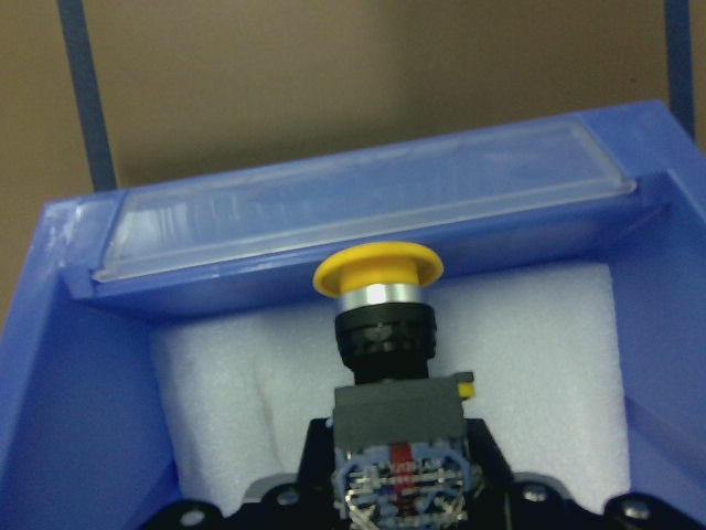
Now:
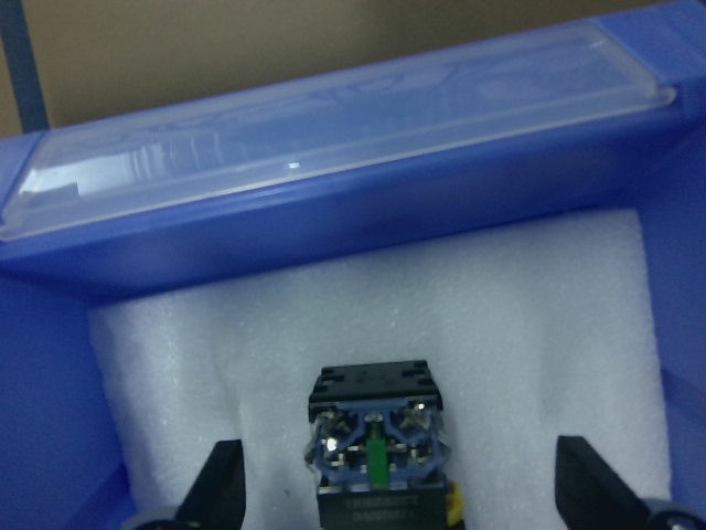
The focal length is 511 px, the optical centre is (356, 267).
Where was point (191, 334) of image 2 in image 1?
[235, 354]
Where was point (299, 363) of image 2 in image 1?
[324, 382]
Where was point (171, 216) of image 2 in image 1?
[234, 269]
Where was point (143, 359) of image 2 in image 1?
[194, 374]
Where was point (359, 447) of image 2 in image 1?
moved
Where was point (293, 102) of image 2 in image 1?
[331, 176]
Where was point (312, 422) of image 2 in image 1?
moved
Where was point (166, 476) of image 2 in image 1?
[210, 472]
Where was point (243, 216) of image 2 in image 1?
[290, 269]
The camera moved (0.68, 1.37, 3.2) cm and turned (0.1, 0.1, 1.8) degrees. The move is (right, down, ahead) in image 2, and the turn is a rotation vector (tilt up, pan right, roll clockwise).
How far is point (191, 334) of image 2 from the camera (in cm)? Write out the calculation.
Same point in image 1: (235, 354)
Lens distortion: small
Without the rotation = (235, 354) rotated by (-0.1, -0.1, -1.8) degrees = (237, 359)
Parallax in x = 237 − 191 = 46 px
Pixels from centre = 237 − 356 = -119 px
Depth = (focal length × move right − pixels from centre × move ahead) ÷ parallax = (511 × 0.68 − (-119) × 3.2) ÷ 46 = (347.48 − (-380.8)) ÷ 46 = 728.28 ÷ 46 = 15.8 cm
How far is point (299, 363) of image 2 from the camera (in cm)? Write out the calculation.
Same point in image 1: (324, 382)
Lens distortion: small
Without the rotation = (324, 382) rotated by (-0.1, -0.1, -1.8) degrees = (327, 384)
Parallax in x = 327 − 299 = 28 px
Pixels from centre = 327 − 356 = -29 px
Depth = (focal length × move right − pixels from centre × move ahead) ÷ parallax = (511 × 0.68 − (-29) × 3.2) ÷ 28 = (347.48 − (-92.8)) ÷ 28 = 440.28 ÷ 28 = 15.7 cm
